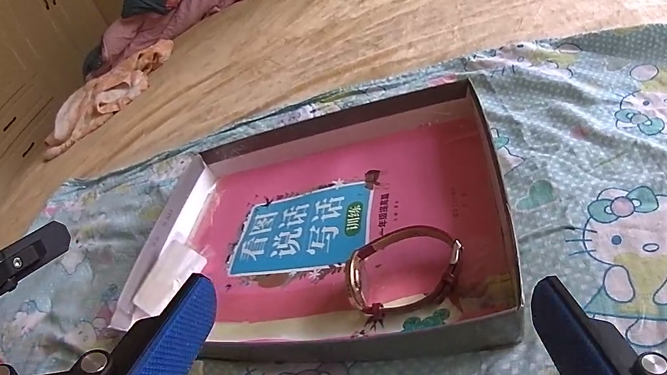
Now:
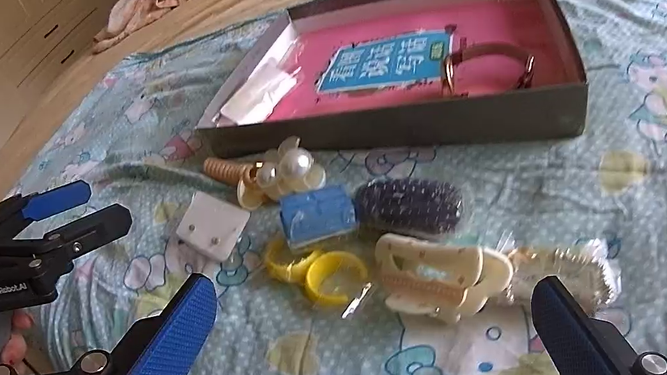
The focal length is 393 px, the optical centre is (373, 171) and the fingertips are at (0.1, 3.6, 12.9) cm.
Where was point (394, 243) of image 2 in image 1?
out of view
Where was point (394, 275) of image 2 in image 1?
out of view
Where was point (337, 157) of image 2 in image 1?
[247, 374]
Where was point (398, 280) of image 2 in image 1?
out of view
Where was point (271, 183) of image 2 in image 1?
out of view
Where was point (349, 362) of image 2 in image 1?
out of view
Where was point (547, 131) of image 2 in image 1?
[477, 347]
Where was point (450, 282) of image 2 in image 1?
out of view
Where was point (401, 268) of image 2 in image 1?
out of view
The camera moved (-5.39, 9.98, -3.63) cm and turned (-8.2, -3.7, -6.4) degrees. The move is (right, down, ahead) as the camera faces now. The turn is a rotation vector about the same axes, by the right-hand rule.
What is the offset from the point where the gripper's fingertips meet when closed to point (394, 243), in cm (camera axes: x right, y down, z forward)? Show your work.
Match in image 1: out of view, so can't triangulate
Depth by eye ≈ 20.6 cm
Right of the camera = (x − centre x) × depth ÷ focal length = (394 − 373) × 20.6 ÷ 393 = 1.1 cm
Down from the camera = (y − centre y) × depth ÷ focal length = (243 − 171) × 20.6 ÷ 393 = 3.8 cm
From the fingertips = (right, down, depth) − fingertips = (1.1, 3.8, 20.6) − (0.1, 3.6, 12.9) = (1.0, 0.2, 7.7) cm
Between the fingers? no
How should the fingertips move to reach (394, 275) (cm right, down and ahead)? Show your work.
Match in image 1: out of view, so can't triangulate
Depth by eye ≈ 19.9 cm
Right of the camera = (x − centre x) × depth ÷ focal length = (394 − 373) × 19.9 ÷ 393 = 1.1 cm
Down from the camera = (y − centre y) × depth ÷ focal length = (275 − 171) × 19.9 ÷ 393 = 5.3 cm
From the fingertips = (right, down, depth) − fingertips = (1.1, 5.3, 19.9) − (0.1, 3.6, 12.9) = (1.0, 1.7, 7.0) cm
Between the fingers? no
